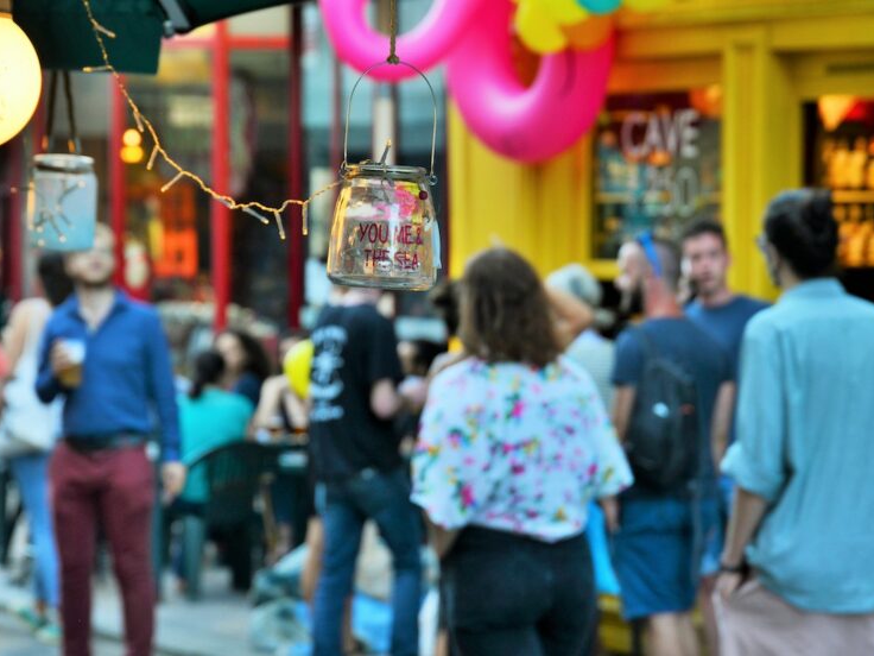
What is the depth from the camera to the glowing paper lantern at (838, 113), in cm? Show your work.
Edges: (817, 101), (858, 101)
Real span parallel to the image plane ≈ 17.7 cm
Span in pixels = 858 - 817 = 41 px
Focal length ≈ 1830 px
Depth = focal length * real span / span in pixels = 1830 * 17.7 / 41 = 790.0 cm
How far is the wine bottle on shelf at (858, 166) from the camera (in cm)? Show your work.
Edges: (860, 137), (854, 189)
Real span parallel to the image plane ≈ 22.5 cm
Span in pixels = sqrt((860 - 854)^2 + (189 - 137)^2) = 52 px
Depth = focal length * real span / span in pixels = 1830 * 22.5 / 52 = 791.8 cm
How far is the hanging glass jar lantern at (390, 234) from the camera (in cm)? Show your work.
Edges: (383, 164), (383, 290)
Real span parallel to the image plane ≈ 24.7 cm
Span in pixels = 290 - 164 = 126 px
Depth = focal length * real span / span in pixels = 1830 * 24.7 / 126 = 358.7 cm
